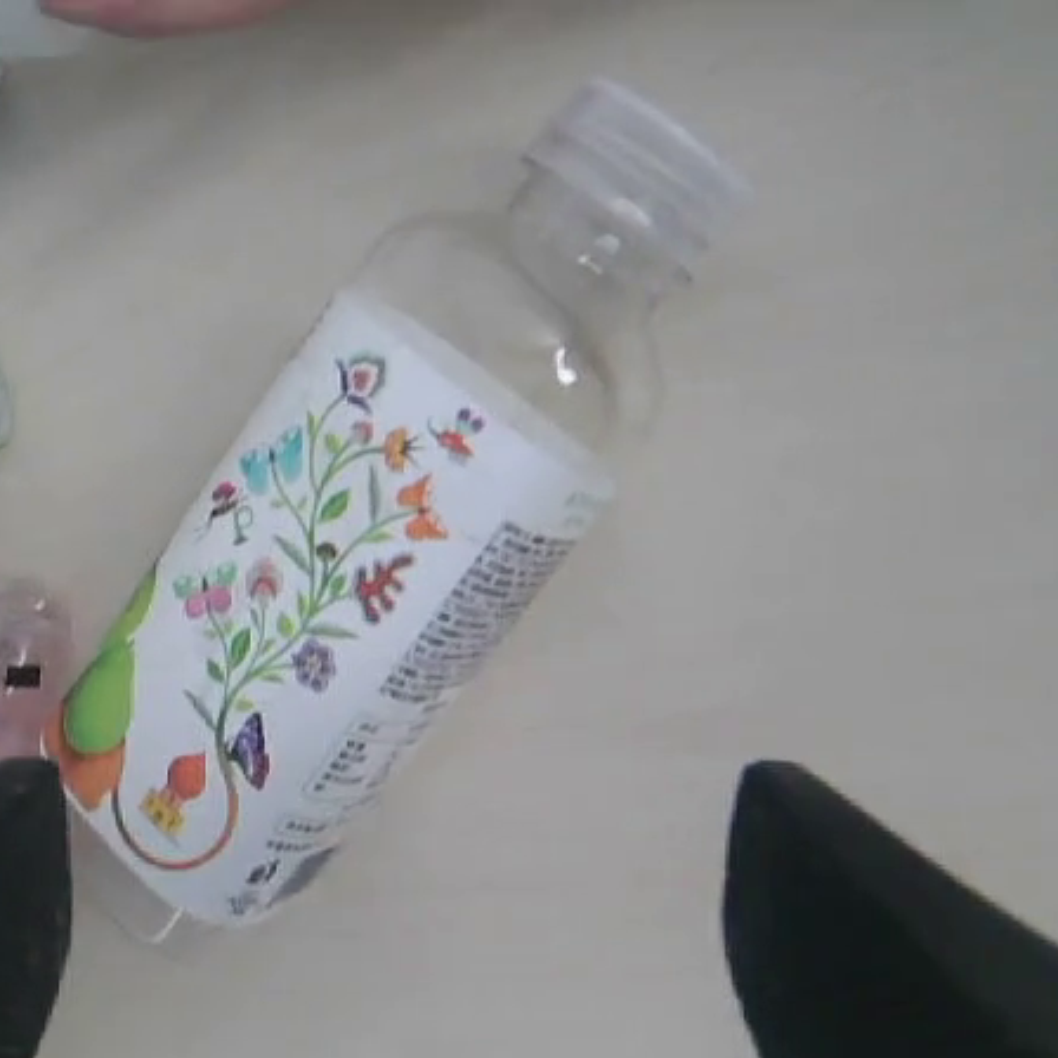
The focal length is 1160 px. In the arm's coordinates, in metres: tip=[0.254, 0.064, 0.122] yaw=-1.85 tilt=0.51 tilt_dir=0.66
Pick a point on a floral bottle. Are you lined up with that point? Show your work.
Floral bottle: at (353, 570)
Spot straight below the gripper: (648, 642)
Gap right in the image ≈ -0.041 m
Gap up in the image ≈ 0.017 m
Image right, in the arm's axes = (cos(yaw), sin(yaw)) = (cos(-1.85), sin(-1.85)) = (-0.276, -0.961)
Image up, in the arm's axes = (-sin(yaw), cos(yaw)) = (0.961, -0.276)
Move = gap right · image right + gap up · image up = -0.041 · (-0.276, -0.961) + 0.017 · (0.961, -0.276) = (0.028, 0.035) m
New position = tip + move = (0.254, 0.064) + (0.028, 0.035) = (0.282, 0.099) m
Distance to move = √(0.028² + 0.035²) = 0.045 m
Lined up (within 0.02 m)? 0.045 ≥ 0.02, so no
